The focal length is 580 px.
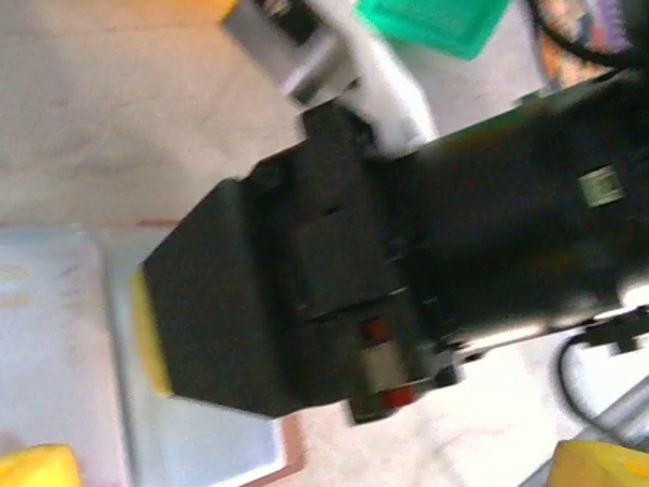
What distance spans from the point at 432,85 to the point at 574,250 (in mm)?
262

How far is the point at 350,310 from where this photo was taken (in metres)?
0.118

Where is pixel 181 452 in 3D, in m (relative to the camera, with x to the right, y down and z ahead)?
(-0.047, 0.069, 0.188)

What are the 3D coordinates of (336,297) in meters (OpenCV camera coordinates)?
(0.002, 0.011, 0.114)

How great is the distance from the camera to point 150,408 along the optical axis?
0.184 m

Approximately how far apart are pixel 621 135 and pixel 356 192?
5.5cm

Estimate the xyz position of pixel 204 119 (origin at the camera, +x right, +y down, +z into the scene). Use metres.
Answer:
(-0.049, -0.051, 0.237)

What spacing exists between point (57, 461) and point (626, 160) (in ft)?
0.379

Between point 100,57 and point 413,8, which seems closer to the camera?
point 100,57

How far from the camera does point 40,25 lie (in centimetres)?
19.6

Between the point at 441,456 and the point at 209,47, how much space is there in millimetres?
228

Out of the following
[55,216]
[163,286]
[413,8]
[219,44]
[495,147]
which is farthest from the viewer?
[413,8]

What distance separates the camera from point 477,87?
1.329ft

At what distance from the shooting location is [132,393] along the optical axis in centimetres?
18.1

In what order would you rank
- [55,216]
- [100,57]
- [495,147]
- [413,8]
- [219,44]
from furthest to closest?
[413,8] > [219,44] > [100,57] > [55,216] > [495,147]

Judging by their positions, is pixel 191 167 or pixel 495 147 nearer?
pixel 495 147

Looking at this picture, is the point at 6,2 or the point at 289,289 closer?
the point at 289,289

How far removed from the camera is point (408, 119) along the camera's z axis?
0.141 meters

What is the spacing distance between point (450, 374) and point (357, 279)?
0.036 m

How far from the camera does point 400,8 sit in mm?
282

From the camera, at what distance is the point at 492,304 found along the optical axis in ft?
0.424

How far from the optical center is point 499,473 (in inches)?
13.01

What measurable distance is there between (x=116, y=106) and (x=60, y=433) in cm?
11.6
